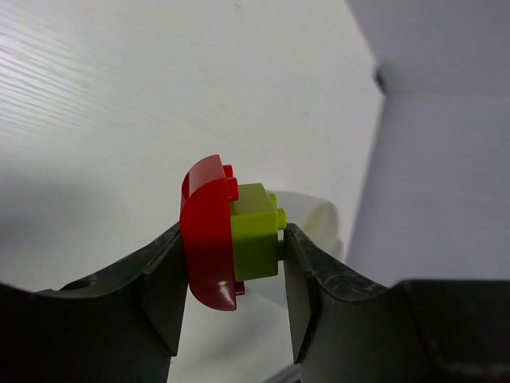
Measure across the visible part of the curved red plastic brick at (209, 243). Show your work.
Actual size ~ 6.6 cm
Opposite edges: (208, 157), (210, 306)
Apparent size = sqrt((210 - 208)**2 + (306 - 157)**2) = 149 px
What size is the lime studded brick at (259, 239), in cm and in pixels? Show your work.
Actual size ~ 4.4 cm
Opposite edges: (255, 183), (262, 276)
Apparent size = sqrt((262 - 255)**2 + (276 - 183)**2) = 93 px
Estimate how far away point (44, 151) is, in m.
0.218
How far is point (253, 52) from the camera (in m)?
0.372
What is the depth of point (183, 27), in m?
0.288
